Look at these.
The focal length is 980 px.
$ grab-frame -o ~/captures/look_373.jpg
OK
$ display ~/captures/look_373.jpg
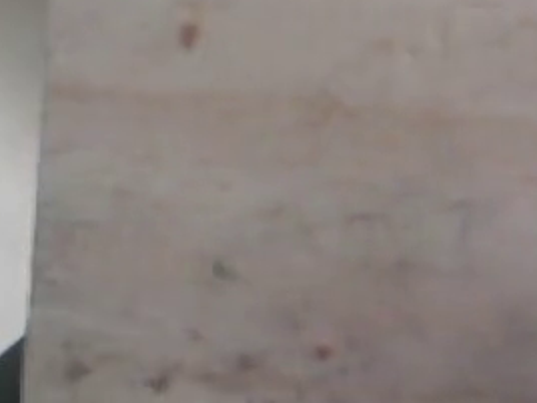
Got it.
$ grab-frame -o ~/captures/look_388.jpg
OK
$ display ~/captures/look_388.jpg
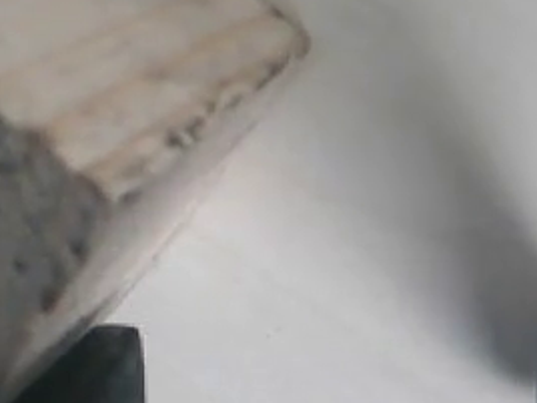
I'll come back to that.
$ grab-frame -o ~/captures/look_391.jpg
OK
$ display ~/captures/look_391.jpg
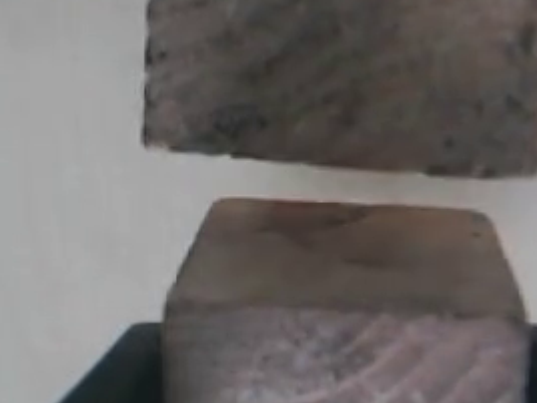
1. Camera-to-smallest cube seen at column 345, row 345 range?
About 99 mm
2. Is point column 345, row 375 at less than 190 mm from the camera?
Yes
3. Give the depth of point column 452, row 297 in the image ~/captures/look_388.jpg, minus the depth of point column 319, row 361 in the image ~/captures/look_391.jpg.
31 mm
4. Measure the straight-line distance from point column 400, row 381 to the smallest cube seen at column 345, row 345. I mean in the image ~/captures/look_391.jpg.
About 7 mm
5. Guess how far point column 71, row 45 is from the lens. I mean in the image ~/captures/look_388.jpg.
About 88 mm
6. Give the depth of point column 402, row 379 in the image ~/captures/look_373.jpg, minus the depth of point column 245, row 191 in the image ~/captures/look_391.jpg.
-88 mm
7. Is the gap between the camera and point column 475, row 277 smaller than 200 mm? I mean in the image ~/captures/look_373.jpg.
Yes
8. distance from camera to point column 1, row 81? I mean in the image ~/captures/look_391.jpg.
About 175 mm
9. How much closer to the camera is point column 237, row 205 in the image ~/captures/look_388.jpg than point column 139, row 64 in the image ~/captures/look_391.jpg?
35 mm
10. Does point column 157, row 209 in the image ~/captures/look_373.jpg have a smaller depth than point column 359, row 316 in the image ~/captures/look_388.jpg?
Yes
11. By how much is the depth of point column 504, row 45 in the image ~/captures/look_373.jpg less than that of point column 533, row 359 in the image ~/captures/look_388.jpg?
49 mm
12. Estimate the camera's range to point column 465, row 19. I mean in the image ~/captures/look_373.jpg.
About 82 mm
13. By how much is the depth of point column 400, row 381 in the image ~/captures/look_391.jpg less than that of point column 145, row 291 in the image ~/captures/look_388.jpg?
48 mm
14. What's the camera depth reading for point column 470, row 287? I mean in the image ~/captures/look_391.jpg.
About 104 mm
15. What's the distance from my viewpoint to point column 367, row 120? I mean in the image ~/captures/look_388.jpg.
About 123 mm
